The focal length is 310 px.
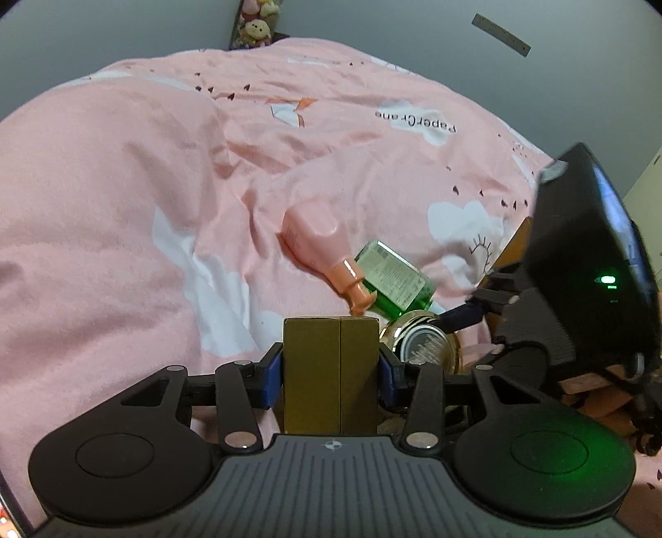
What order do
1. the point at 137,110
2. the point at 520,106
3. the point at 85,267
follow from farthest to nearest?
the point at 520,106
the point at 137,110
the point at 85,267

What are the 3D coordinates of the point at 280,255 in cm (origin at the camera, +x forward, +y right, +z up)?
(25.5, -4.3, 1.7)

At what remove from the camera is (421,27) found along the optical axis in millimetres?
1460

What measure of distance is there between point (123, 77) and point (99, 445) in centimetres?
27.4

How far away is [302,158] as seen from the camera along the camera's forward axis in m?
0.341

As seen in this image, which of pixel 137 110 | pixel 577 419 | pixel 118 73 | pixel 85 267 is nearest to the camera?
pixel 577 419

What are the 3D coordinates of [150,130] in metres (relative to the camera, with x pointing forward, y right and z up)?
(0.171, -0.127, 0.102)

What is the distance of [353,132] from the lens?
404 millimetres

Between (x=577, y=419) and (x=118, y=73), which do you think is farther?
(x=118, y=73)

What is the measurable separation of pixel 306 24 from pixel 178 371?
2.303 metres

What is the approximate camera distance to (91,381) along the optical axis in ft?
0.274

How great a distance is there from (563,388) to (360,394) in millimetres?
102

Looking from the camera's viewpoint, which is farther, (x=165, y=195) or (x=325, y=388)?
(x=165, y=195)

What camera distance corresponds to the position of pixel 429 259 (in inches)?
12.50

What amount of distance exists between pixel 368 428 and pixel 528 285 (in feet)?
0.424

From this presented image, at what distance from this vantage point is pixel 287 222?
0.840 feet

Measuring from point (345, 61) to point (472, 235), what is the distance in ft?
2.343

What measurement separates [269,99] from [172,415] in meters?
0.506

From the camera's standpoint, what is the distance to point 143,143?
0.158m

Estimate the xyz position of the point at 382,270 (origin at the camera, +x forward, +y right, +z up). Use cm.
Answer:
(27.6, 4.5, 0.5)

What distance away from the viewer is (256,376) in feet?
0.334

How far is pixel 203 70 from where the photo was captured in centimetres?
45.1

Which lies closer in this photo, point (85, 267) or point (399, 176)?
point (85, 267)
